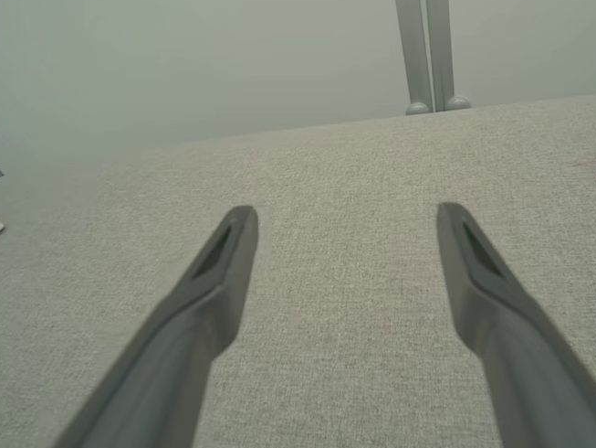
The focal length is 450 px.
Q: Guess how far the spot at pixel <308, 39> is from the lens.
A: 27.9 inches.
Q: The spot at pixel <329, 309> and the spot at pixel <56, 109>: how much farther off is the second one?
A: 25.7 inches.
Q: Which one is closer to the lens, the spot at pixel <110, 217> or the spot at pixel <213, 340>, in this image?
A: The spot at pixel <213, 340>.
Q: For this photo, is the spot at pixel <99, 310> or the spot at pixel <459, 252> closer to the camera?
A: The spot at pixel <459, 252>.
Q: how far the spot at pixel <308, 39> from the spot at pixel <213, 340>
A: 27.6 inches.
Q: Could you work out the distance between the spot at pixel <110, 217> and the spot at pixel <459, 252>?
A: 15.7 inches.
